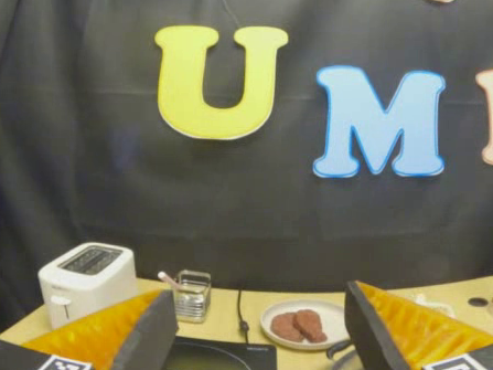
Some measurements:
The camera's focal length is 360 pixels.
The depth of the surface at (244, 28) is 0.88 m.
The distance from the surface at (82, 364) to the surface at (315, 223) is 0.93 m.
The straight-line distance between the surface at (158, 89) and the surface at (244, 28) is 0.31 m.
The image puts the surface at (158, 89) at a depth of 0.92 m.
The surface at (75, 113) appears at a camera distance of 0.93 m.
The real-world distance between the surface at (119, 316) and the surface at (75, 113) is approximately 0.96 m.
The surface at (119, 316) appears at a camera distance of 0.14 m.
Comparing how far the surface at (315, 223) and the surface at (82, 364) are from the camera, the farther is the surface at (315, 223).
